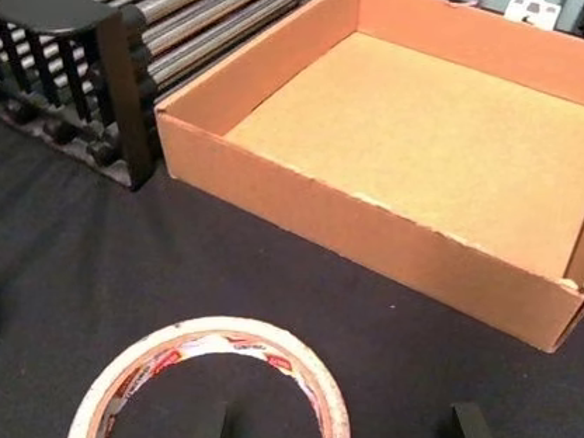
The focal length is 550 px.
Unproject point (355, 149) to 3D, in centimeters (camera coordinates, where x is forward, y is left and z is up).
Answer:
(30.5, -3.5, 3.8)

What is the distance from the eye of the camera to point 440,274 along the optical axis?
0.724 feet

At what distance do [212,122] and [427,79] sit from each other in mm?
149

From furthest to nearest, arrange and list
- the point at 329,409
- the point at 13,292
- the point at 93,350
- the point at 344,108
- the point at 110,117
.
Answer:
the point at 344,108 → the point at 110,117 → the point at 13,292 → the point at 93,350 → the point at 329,409

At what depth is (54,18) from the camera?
0.220 m

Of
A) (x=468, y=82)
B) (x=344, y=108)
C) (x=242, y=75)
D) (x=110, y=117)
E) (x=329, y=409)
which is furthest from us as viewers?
(x=468, y=82)

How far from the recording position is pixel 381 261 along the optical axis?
0.776 ft

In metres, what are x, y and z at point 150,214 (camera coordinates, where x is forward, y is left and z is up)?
(0.269, 0.067, 0.002)

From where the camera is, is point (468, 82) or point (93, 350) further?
point (468, 82)

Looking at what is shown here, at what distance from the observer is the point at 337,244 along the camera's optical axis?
9.69 inches

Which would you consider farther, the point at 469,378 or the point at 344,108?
the point at 344,108

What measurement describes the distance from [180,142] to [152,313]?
85 mm

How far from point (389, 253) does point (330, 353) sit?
0.161 ft

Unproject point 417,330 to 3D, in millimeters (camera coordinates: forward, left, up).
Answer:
(220, -51, -46)

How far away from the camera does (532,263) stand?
0.247 m

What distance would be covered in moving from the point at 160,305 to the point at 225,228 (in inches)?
2.00

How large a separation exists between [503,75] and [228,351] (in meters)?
0.264

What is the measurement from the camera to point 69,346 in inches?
8.46

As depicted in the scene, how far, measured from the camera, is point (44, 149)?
305 mm

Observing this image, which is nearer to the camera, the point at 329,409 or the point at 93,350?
the point at 329,409

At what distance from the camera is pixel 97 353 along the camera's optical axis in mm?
213

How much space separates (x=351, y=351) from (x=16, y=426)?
123mm

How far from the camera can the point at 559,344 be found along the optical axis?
210mm
